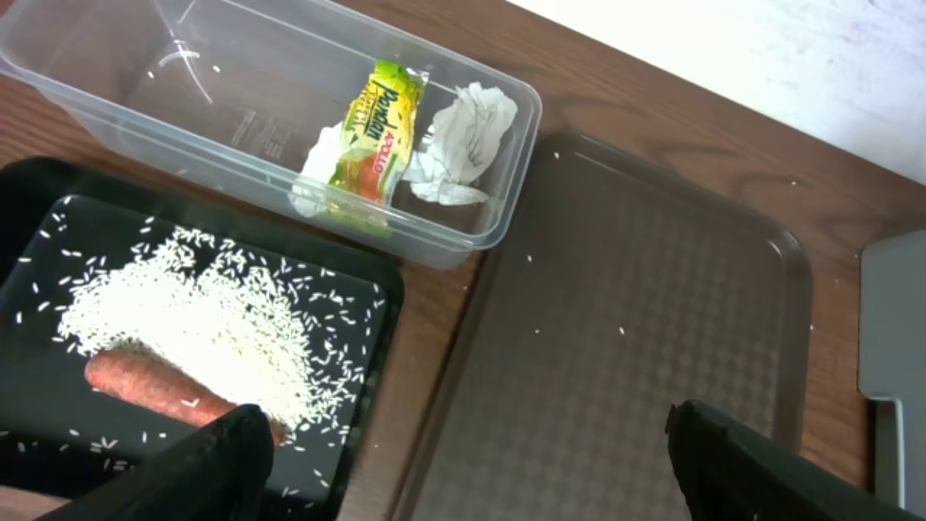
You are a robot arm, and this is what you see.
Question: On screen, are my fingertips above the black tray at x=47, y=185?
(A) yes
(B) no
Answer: (B) no

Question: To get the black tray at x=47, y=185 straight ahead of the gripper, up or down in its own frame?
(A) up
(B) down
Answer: (B) down

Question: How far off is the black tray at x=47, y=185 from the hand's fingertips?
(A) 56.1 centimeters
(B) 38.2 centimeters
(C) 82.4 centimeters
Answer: (B) 38.2 centimeters

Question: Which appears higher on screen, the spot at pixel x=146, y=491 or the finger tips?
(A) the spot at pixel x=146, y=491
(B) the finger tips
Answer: (B) the finger tips

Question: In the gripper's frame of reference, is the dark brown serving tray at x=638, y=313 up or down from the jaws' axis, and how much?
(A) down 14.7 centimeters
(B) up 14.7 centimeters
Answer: (A) down 14.7 centimeters

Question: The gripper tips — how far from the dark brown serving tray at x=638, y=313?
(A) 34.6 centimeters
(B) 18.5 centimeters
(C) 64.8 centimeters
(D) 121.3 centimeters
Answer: (A) 34.6 centimeters

